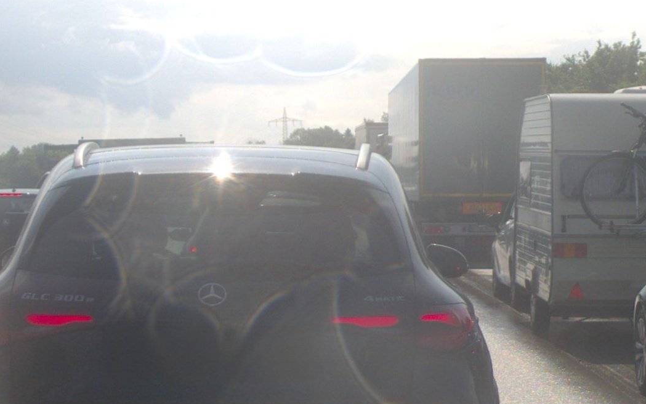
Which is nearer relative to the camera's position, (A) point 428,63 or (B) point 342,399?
(B) point 342,399

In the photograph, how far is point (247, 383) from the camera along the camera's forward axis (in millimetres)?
6372

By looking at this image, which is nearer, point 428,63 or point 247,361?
point 247,361

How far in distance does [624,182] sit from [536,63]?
22491 mm

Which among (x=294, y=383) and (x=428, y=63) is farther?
(x=428, y=63)

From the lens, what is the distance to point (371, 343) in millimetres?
6401

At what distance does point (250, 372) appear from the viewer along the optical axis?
6471 millimetres

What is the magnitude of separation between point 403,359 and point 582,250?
1334 centimetres

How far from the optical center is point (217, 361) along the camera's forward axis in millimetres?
6403

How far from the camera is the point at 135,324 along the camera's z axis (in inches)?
249

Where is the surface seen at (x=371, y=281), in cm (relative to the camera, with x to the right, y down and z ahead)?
(15, 24, 637)

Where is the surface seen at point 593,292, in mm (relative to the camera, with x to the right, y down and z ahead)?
(2520, 835, 19609)

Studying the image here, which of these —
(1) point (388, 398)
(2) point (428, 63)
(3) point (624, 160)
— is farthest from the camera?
(2) point (428, 63)

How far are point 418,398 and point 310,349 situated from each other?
36cm

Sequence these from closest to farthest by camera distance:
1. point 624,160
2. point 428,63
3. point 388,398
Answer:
point 388,398 → point 624,160 → point 428,63

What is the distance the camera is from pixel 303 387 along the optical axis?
6252mm

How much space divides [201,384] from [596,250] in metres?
13.5

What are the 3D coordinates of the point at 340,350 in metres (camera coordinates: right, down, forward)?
(0.05, 0.44, 6.37)

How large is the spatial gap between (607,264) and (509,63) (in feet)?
74.5

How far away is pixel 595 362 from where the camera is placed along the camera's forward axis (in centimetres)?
1972

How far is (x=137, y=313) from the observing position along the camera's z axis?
20.8 ft

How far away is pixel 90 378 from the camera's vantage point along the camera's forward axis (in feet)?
20.9

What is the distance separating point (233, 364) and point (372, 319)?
0.46 meters
